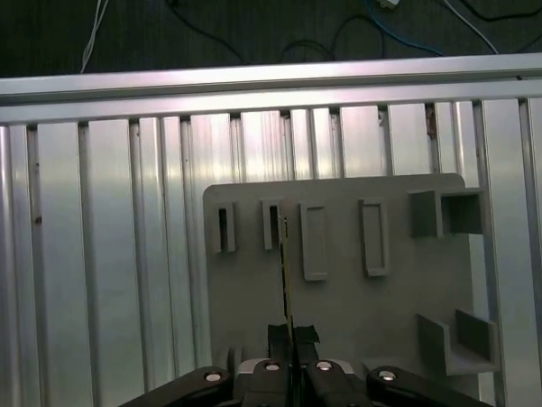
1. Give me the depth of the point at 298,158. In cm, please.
28.6 cm.
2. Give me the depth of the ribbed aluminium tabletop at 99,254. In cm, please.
27.6 cm.
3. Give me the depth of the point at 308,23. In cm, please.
115.3 cm.
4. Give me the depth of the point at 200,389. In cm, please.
9.7 cm.
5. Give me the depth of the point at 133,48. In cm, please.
112.5 cm.
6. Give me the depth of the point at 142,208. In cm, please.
28.1 cm.
